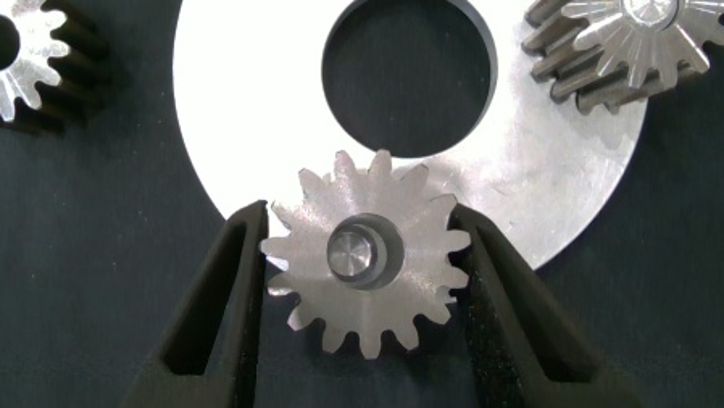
From the viewpoint of this photo, the disc at (x=555, y=165) is 16.0 centimeters away.
Between the spot at (x=613, y=226) and the spot at (x=368, y=344), the greater distance from the camera belongs to the spot at (x=613, y=226).
Seen from the camera, the spot at (x=490, y=342) lies at a depth of 9.3 centimeters.
